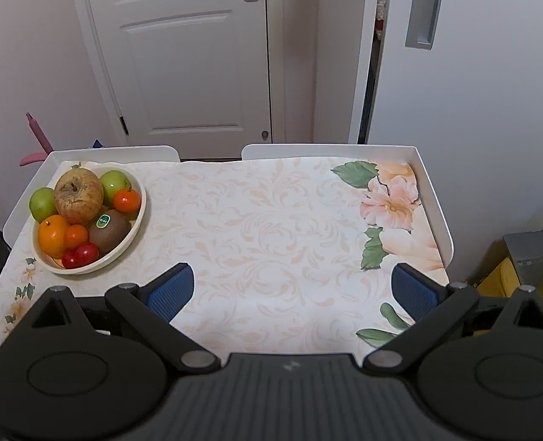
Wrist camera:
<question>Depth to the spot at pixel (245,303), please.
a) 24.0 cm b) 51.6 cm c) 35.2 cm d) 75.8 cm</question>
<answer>c</answer>
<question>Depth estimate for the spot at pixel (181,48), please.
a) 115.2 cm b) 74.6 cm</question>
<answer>a</answer>
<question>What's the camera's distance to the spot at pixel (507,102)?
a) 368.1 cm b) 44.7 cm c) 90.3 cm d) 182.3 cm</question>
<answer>b</answer>
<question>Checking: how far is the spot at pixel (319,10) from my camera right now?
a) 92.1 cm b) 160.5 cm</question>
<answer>a</answer>
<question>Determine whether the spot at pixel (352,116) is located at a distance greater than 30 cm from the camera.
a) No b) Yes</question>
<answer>b</answer>
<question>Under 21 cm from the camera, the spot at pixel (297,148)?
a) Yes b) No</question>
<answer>b</answer>
